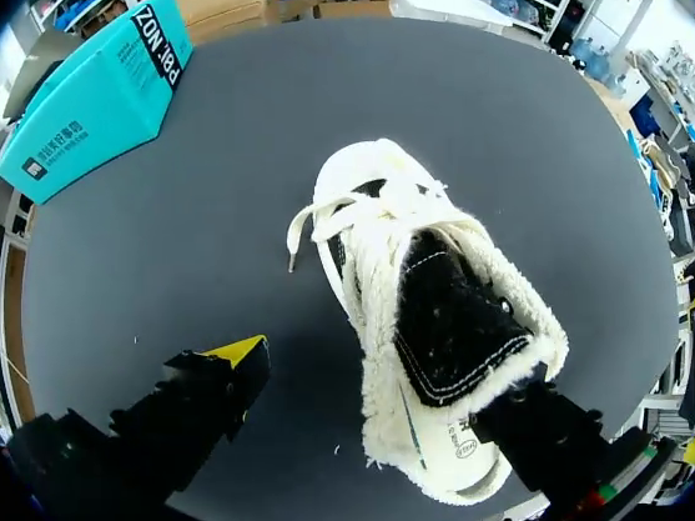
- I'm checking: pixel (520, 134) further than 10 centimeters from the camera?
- Yes.
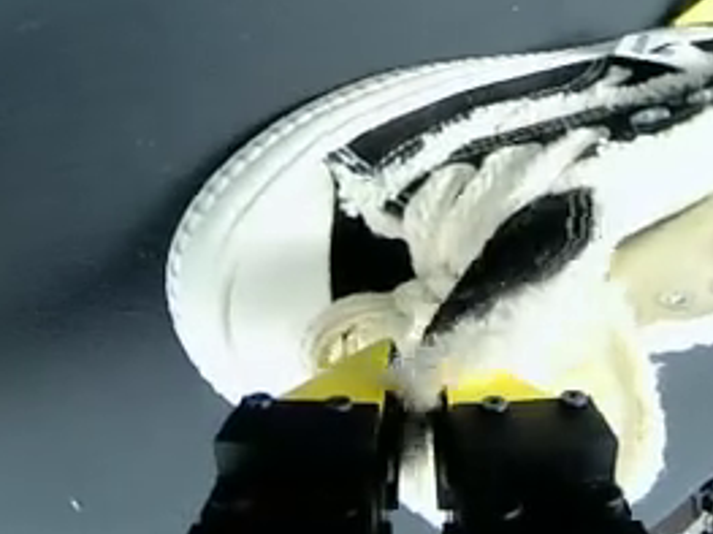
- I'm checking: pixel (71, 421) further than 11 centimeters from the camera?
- Yes.
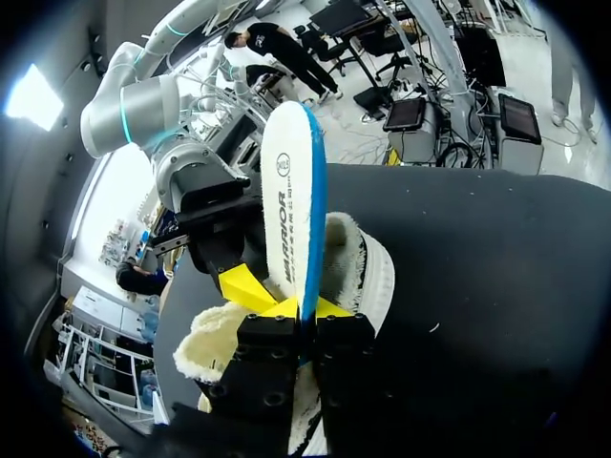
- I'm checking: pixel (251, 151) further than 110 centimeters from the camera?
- Yes.
